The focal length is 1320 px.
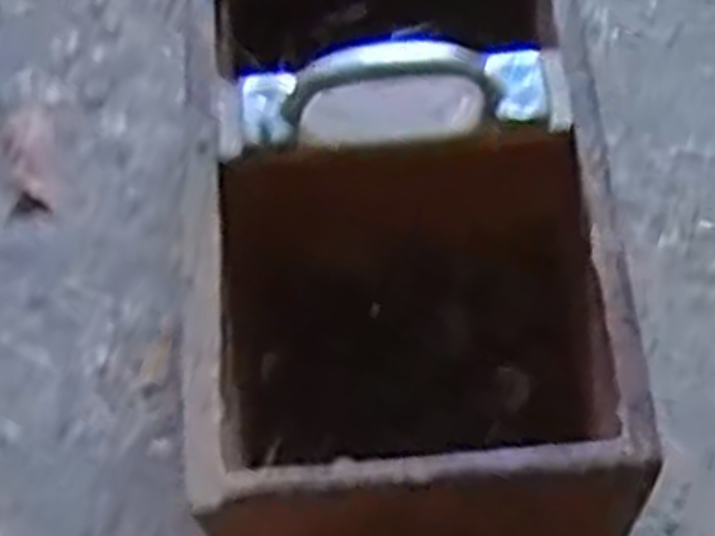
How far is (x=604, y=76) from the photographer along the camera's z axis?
71.3cm

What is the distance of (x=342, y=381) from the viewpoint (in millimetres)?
612

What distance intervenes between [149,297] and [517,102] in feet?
0.747

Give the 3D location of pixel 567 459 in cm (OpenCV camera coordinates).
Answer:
(7.6, 6.9, 47.8)

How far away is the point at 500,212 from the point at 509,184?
0.019 metres

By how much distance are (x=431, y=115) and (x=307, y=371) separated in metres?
0.141

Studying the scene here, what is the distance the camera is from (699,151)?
69.1 cm

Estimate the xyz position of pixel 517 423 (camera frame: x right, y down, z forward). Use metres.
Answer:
(0.072, 0.070, 0.597)

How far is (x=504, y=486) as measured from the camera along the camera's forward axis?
492mm

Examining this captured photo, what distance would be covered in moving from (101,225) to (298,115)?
0.623 ft

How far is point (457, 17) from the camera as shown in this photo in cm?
70.8

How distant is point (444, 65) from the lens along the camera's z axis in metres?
0.545

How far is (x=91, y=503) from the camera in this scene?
622 mm

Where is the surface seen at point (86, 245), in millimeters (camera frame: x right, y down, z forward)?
(-141, -12, 693)

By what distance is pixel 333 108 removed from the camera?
54.8 cm

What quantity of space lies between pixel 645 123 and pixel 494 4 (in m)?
0.106

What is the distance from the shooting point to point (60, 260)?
691mm
